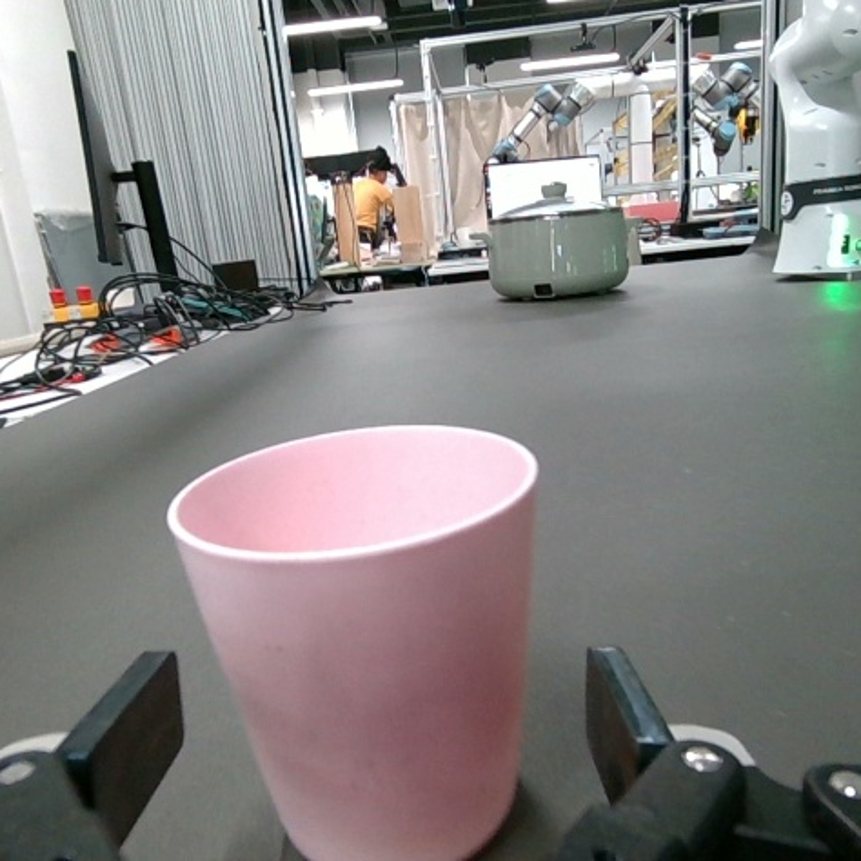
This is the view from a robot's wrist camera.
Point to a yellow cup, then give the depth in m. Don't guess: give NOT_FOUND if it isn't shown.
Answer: NOT_FOUND
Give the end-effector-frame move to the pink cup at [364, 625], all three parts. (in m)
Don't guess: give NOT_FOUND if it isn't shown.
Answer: Move the gripper 0.001 m to the left, 0.034 m up and 0.044 m back.
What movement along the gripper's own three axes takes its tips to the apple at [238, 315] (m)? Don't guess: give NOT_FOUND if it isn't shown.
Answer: NOT_FOUND
